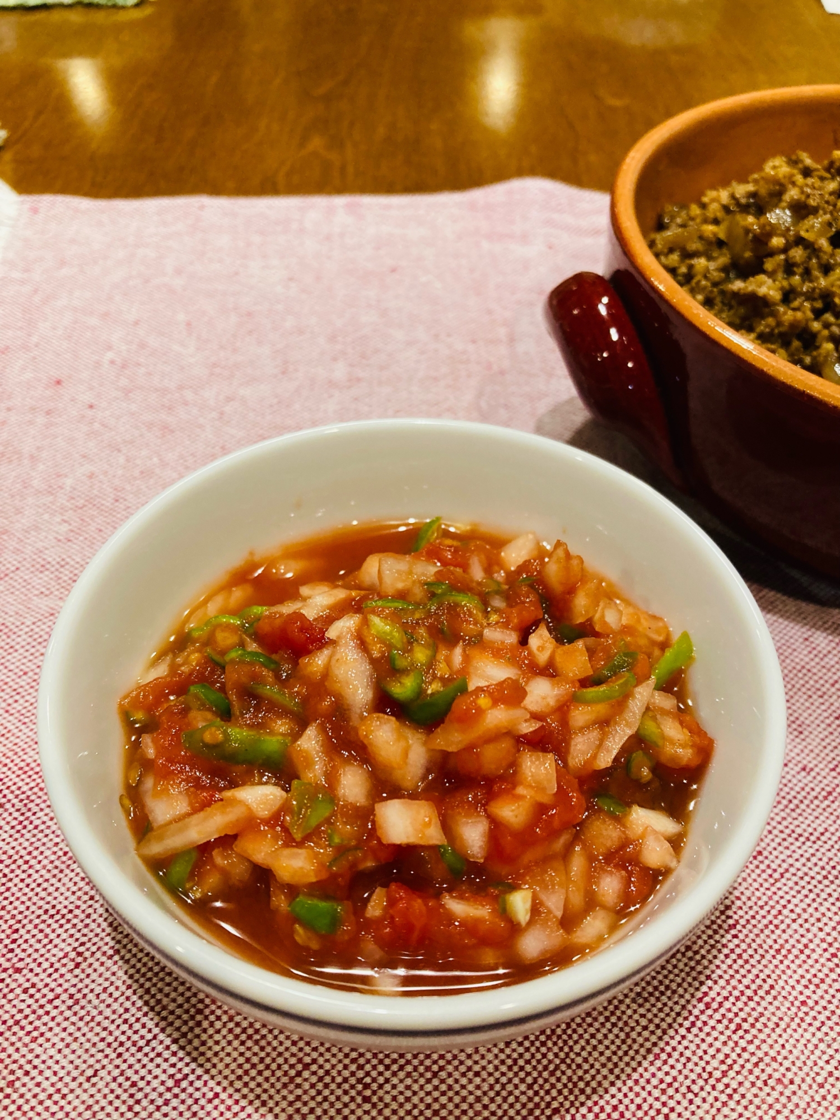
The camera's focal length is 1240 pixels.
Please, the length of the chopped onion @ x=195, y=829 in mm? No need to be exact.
19 millimetres
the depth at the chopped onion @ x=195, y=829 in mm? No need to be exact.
198 millimetres
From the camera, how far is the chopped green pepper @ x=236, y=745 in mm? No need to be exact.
205 millimetres
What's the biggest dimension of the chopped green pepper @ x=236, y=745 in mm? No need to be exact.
17 millimetres
